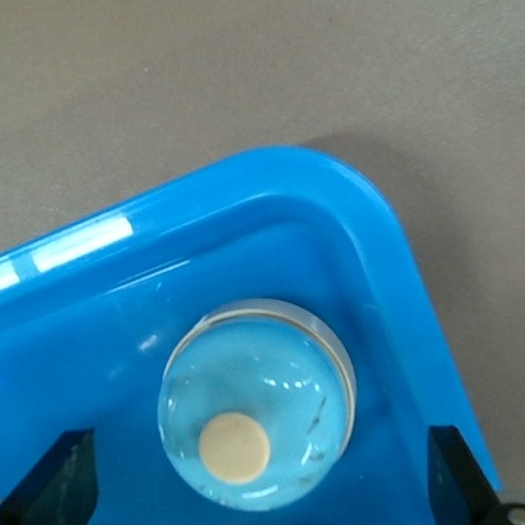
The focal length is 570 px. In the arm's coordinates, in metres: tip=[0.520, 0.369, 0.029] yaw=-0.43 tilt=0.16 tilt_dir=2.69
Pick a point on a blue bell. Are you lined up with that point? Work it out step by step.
Blue bell: at (256, 404)
Where the gripper would land: (261, 437)
Offset right in the image: about 0.001 m
Offset up in the image: about 0.016 m
Image right, in the arm's axes = (cos(yaw), sin(yaw)) = (cos(-0.43), sin(-0.43)) = (0.909, -0.417)
Image up, in the arm's axes = (-sin(yaw), cos(yaw)) = (0.417, 0.909)
Move = offset right * image right + offset up * image up = 0.001 * (0.909, -0.417) + 0.016 * (0.417, 0.909) = (0.008, 0.014) m
Goal = tip + move = (0.520, 0.369) + (0.008, 0.014) = (0.528, 0.383) m
Distance to move = sqrt(0.008^2 + 0.014^2) = 0.016 m
Lined up (within 0.02 m)? 0.016 < 0.02, so yes
